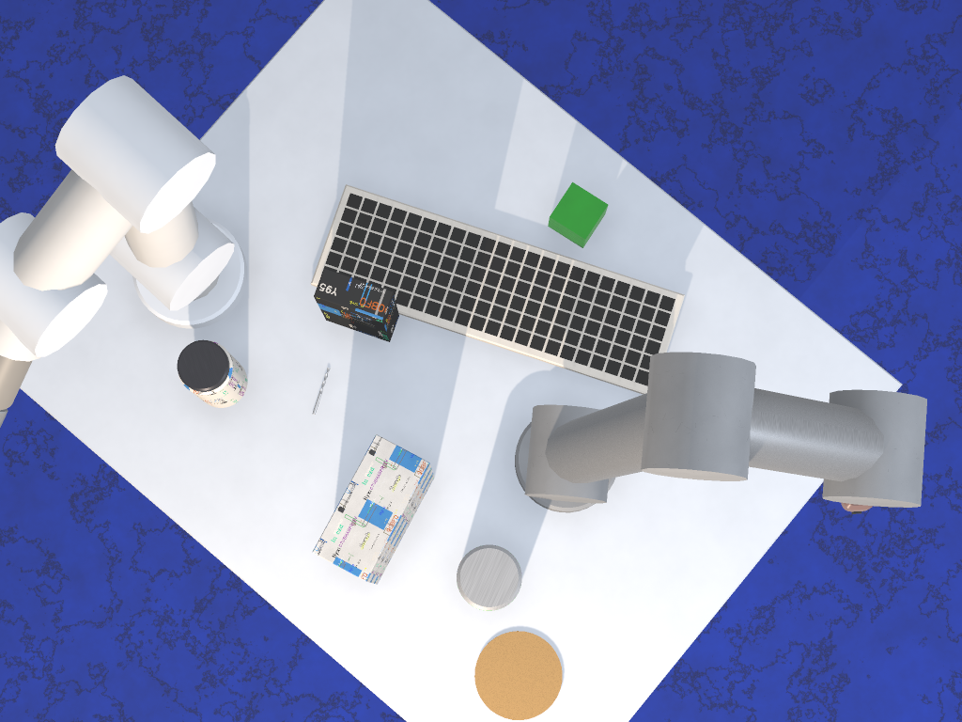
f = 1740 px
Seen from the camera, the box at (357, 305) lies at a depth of 1.94 m.
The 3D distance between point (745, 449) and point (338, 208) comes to 0.77 m.
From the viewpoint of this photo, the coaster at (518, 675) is 2.04 m away.
